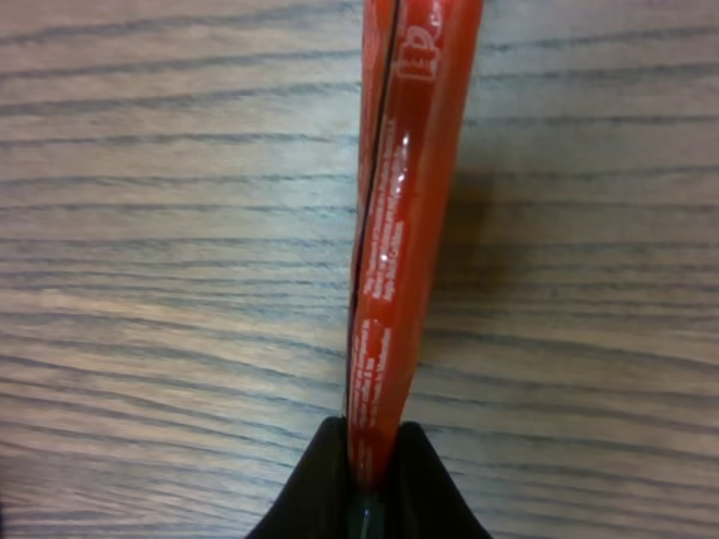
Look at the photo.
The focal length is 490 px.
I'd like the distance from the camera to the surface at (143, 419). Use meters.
approx. 0.148 meters

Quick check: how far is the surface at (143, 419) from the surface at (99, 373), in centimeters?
approx. 1.9 centimeters

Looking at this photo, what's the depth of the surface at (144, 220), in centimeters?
approx. 13.4 centimeters

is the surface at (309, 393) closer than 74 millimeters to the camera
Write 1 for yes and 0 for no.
0

